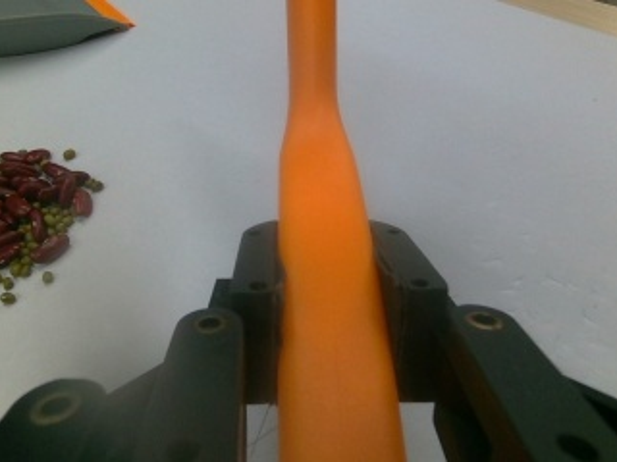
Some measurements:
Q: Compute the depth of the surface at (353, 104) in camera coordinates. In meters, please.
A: 0.242 meters.
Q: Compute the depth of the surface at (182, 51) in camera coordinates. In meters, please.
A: 0.271 meters.
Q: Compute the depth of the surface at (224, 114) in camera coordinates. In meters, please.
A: 0.232 meters.
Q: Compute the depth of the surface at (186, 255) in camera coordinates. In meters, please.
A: 0.174 meters.
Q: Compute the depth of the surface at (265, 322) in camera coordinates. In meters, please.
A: 0.076 meters.
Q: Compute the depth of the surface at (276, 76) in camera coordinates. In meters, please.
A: 0.257 meters.
